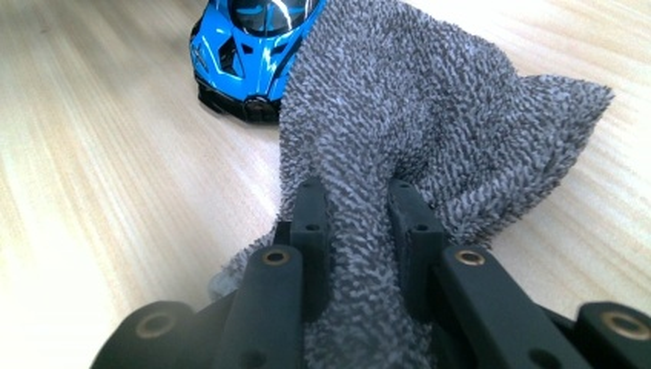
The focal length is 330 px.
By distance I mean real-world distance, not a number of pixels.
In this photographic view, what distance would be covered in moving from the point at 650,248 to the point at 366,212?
0.364 ft

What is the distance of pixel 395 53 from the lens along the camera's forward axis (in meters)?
0.105

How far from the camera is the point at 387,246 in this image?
0.076 metres

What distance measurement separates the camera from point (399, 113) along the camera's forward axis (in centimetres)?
9.7

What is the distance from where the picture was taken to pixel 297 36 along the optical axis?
14.8cm

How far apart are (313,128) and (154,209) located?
0.275 ft

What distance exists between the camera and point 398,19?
0.109 m

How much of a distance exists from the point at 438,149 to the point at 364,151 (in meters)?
0.024

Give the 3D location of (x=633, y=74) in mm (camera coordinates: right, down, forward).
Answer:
(142, -51, 153)

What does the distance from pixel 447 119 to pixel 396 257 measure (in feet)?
0.150

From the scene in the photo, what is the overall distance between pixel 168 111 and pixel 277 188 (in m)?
0.073

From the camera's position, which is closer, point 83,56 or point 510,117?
point 510,117

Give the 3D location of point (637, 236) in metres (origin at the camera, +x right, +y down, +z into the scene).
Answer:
(0.112, 0.019, 0.118)

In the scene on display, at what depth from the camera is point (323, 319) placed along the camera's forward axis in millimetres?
69

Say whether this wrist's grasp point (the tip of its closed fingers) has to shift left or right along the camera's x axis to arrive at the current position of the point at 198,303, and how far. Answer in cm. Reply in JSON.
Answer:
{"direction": "left", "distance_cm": 5.1}

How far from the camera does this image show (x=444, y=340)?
0.061 metres

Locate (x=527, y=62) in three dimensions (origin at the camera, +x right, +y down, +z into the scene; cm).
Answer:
(9.9, -5.9, 16.1)

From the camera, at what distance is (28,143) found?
0.527 ft

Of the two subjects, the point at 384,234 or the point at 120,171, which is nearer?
the point at 384,234

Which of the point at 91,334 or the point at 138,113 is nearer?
the point at 91,334

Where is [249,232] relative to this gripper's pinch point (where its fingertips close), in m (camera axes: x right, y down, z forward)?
(-0.038, 0.012, 0.018)

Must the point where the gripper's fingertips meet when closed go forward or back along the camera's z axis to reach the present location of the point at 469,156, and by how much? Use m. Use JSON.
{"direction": "back", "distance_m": 0.019}

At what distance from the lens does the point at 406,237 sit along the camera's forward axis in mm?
71

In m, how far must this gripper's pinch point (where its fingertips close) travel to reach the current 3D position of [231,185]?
0.057

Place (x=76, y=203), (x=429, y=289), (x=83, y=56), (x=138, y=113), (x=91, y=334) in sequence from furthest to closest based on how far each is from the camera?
(x=83, y=56) > (x=138, y=113) > (x=76, y=203) > (x=91, y=334) > (x=429, y=289)

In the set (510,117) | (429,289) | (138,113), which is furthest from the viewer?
(138,113)

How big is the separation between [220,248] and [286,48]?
89 millimetres
